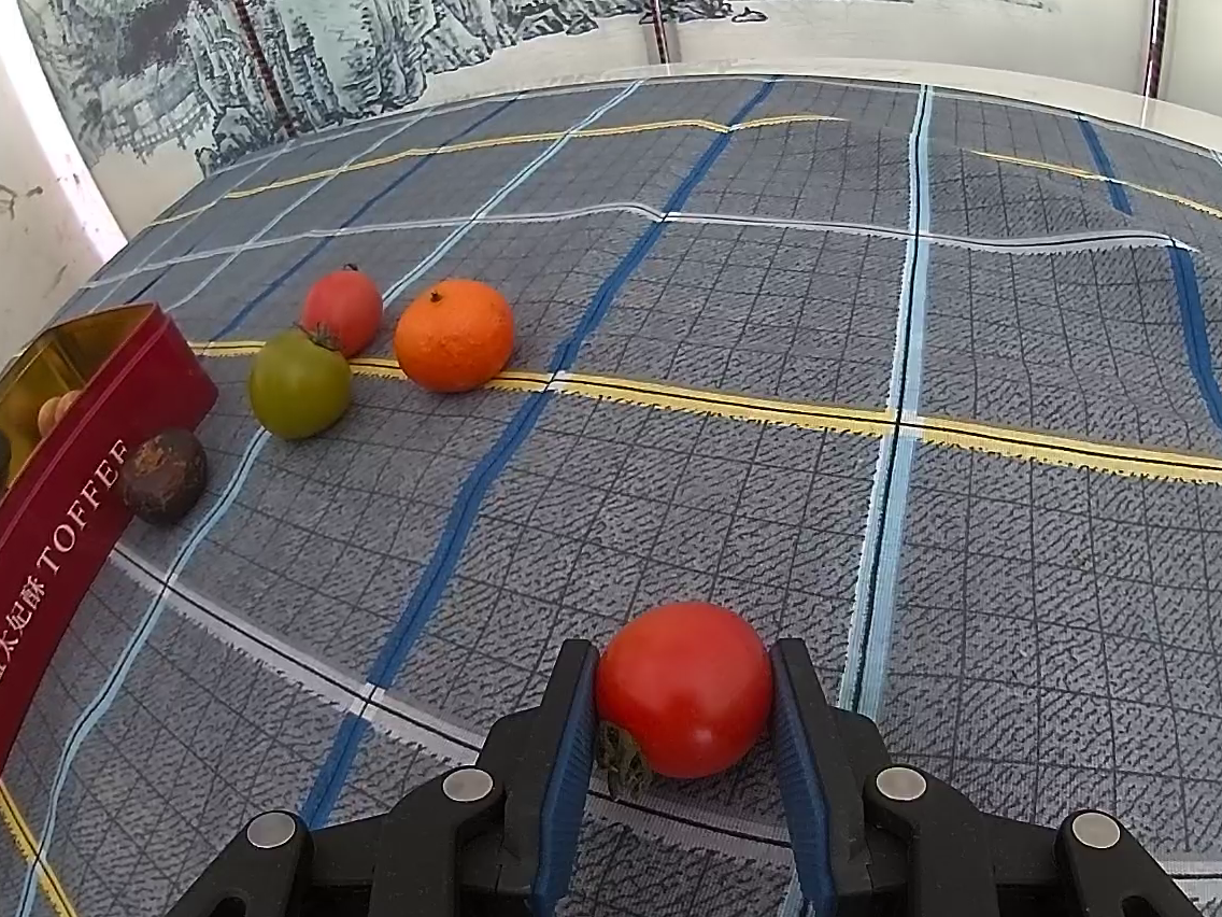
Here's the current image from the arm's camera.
When the red tomato located at (685, 677) is pulled away from the orange located at (452, 341), which side of the red tomato located at (685, 677) goes last, right or left?
(A) right (B) left
(B)
Does reaching the red tomato located at (685, 677) with the camera take a longer move than reaching the orange located at (452, 341)?
(A) no (B) yes
(A)
Which side of the red tomato located at (685, 677), left or right from the camera's view, can a gripper come in from sideways with no risk of bumping the orange located at (452, 341)?
(A) left (B) right
(B)
Would the red tomato located at (685, 677) need a longer hook than the orange located at (452, 341) to pull it in to the camera?
(A) yes (B) no
(B)
